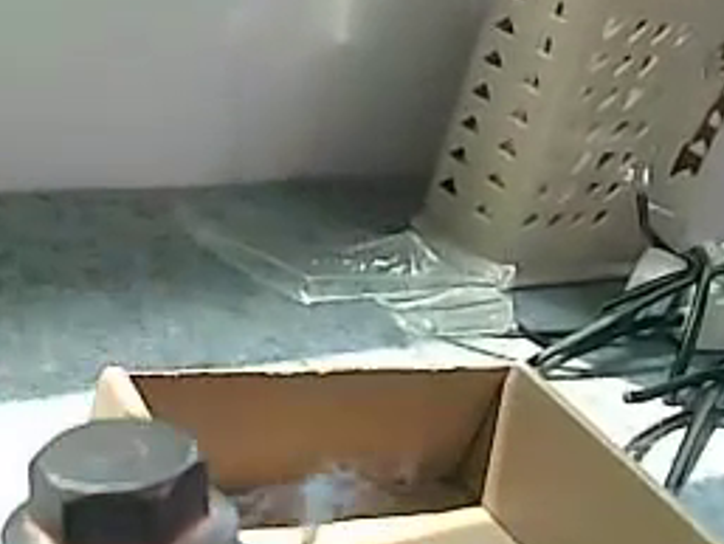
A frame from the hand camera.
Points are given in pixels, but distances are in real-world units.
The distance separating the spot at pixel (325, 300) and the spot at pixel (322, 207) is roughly 0.11 metres.
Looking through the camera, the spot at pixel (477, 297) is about 0.57 metres away.
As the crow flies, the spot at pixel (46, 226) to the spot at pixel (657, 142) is 0.29 metres.
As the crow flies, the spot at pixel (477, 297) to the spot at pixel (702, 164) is 0.15 metres.
